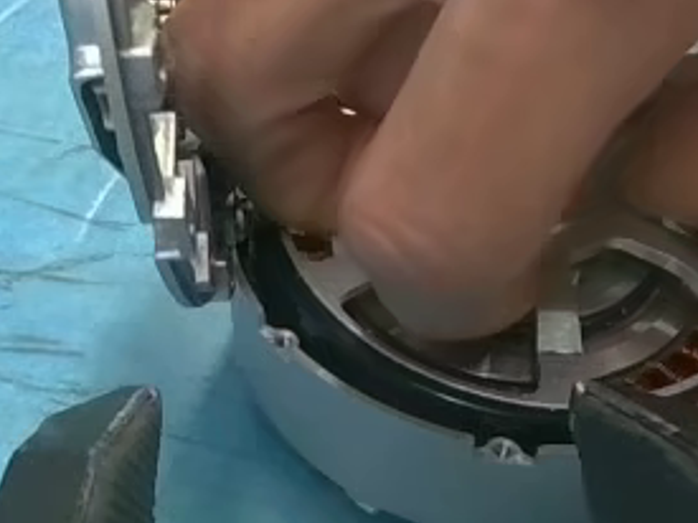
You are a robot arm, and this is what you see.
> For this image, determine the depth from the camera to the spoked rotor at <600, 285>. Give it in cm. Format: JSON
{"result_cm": 14.2}
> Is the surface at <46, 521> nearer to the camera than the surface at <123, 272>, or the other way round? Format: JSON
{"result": "surface at <46, 521>"}
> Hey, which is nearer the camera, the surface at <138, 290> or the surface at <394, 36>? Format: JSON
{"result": "surface at <394, 36>"}
